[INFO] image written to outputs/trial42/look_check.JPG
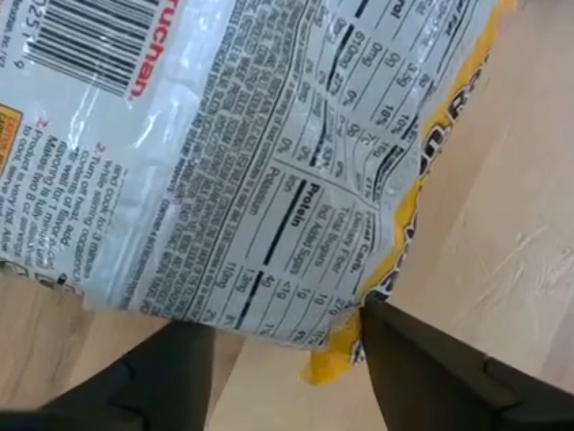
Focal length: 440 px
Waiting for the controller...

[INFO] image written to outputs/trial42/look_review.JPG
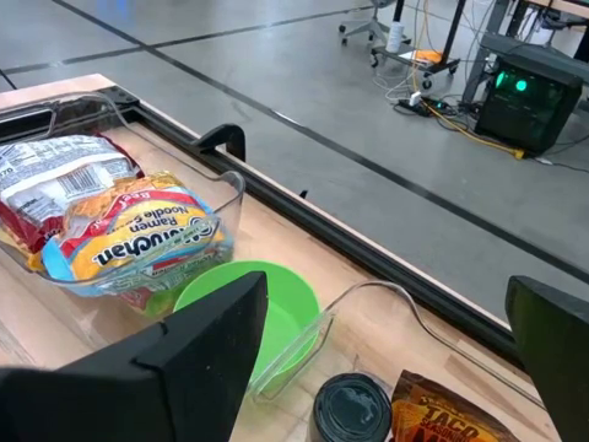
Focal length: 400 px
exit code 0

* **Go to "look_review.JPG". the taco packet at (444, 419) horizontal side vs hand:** Right.
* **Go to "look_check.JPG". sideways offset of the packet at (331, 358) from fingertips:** Right 0.9 centimeters.
